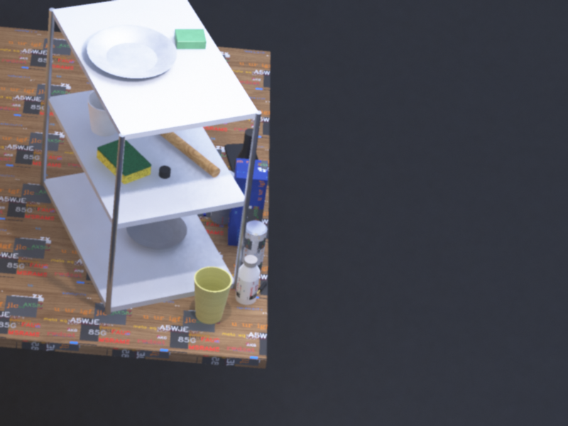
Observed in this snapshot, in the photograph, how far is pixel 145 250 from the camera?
5.187 metres

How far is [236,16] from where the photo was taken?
743.1cm

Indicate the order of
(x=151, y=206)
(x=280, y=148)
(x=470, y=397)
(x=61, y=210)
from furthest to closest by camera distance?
(x=280, y=148), (x=470, y=397), (x=61, y=210), (x=151, y=206)

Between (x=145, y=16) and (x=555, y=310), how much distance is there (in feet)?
6.374

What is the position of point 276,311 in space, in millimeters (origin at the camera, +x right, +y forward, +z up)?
(-21, 6326, -281)

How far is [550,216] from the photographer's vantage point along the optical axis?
6.799 metres

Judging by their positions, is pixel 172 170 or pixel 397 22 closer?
pixel 172 170

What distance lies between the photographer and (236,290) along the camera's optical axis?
16.728 feet

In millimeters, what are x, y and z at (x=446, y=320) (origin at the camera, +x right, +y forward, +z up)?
(470, 6377, -310)

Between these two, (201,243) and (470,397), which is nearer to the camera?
(201,243)

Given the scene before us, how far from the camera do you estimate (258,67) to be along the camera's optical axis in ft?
19.099

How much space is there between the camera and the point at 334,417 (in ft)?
19.763

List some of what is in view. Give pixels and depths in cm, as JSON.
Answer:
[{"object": "bottle", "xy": [248, 281], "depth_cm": 505.8}, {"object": "plate", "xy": [132, 51], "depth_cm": 493.2}]

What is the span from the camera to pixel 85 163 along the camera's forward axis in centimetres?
501.4

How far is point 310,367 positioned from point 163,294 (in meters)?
1.166

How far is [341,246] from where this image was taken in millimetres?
6577

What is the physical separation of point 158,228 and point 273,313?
1131 millimetres

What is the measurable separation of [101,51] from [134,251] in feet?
1.727
